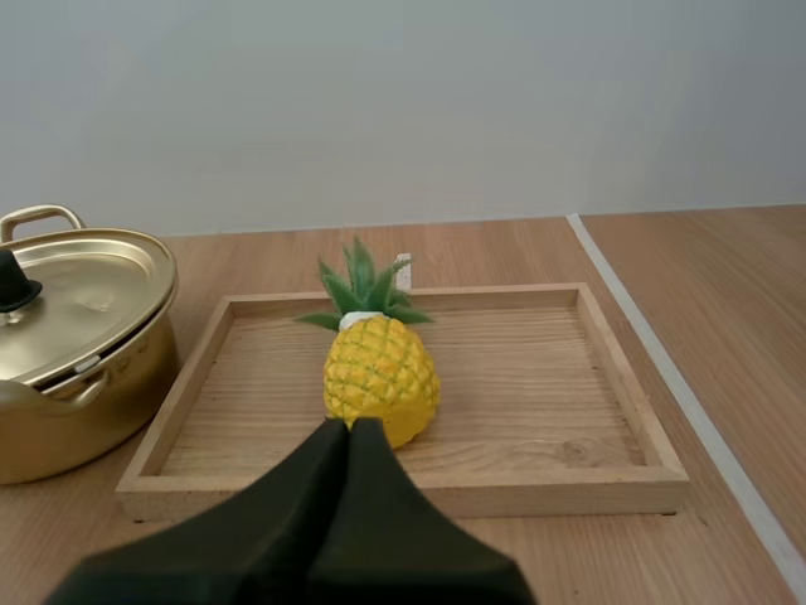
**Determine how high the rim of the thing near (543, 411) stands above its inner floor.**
1.6 centimetres.

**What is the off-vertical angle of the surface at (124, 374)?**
13 deg.

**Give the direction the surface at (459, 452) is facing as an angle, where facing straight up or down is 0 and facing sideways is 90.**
1 deg.

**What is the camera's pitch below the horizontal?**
35 deg.

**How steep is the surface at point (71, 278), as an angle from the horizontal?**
6 deg.

